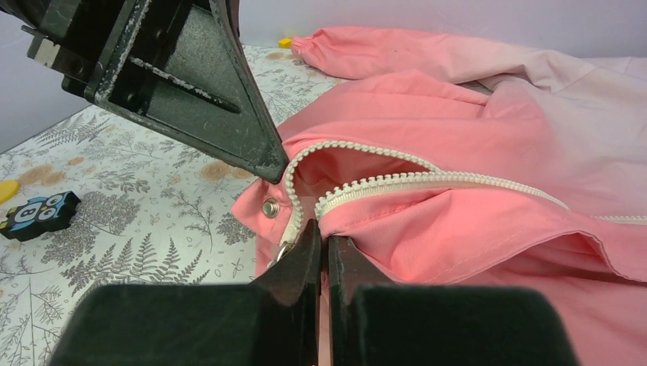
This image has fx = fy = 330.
The surface at (x=88, y=105) is at a depth of 672mm.
Out of the surface at (x=136, y=164) and the surface at (x=58, y=207), the one further from the camera is the surface at (x=136, y=164).
The surface at (x=278, y=304) is at a depth of 41mm.
